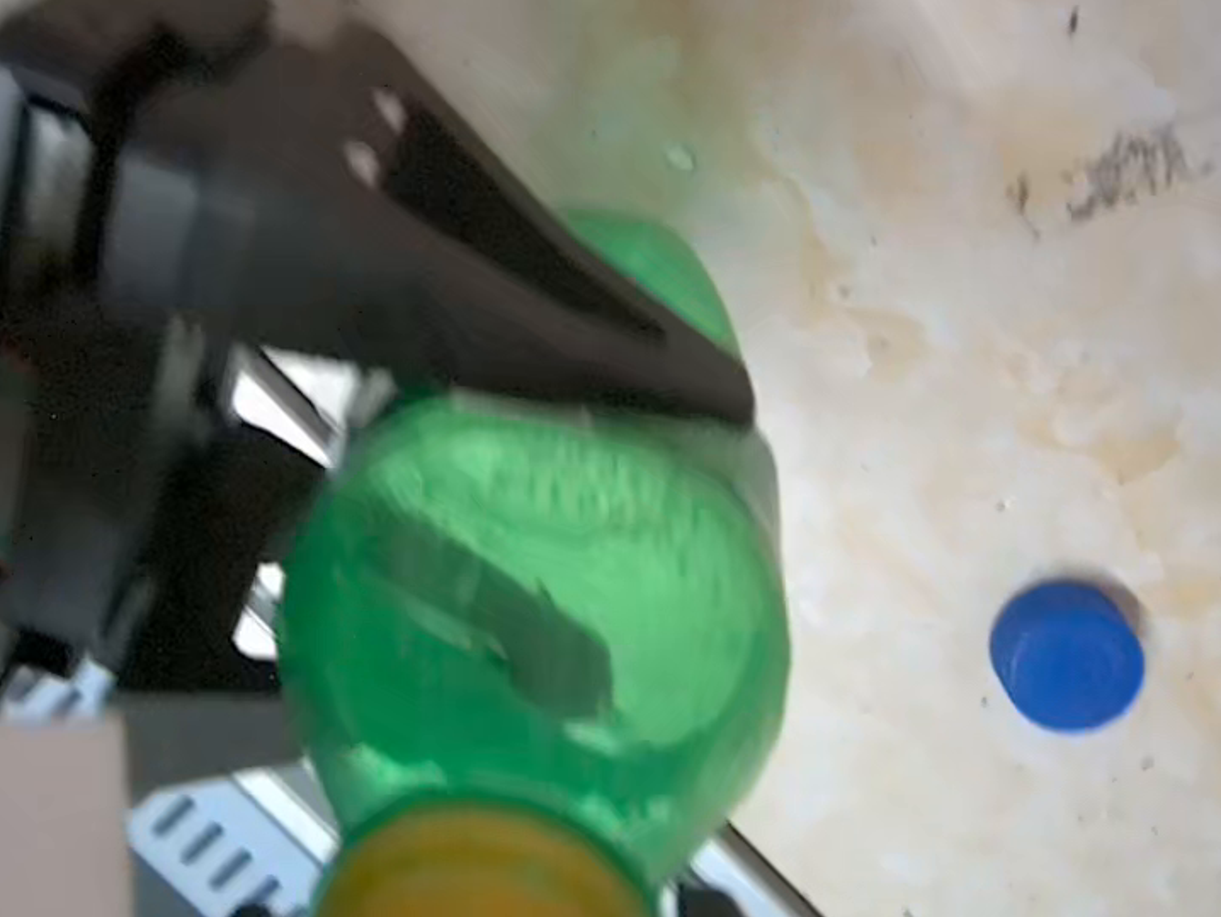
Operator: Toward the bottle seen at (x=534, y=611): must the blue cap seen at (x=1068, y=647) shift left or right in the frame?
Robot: left
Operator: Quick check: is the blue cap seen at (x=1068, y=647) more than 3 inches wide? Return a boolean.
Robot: false
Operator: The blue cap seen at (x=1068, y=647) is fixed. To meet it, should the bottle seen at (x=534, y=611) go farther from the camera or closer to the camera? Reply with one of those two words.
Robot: farther
